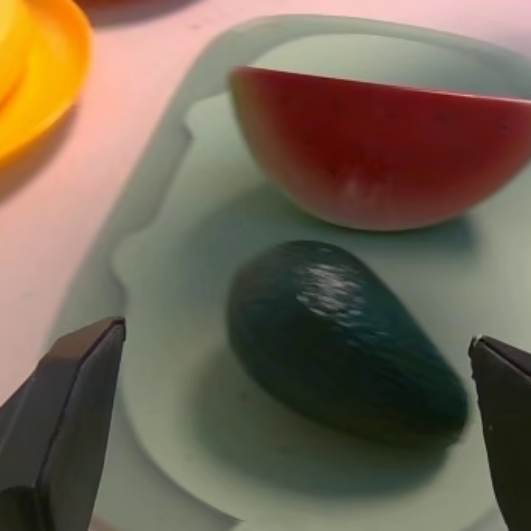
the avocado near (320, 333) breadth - 0.04m.
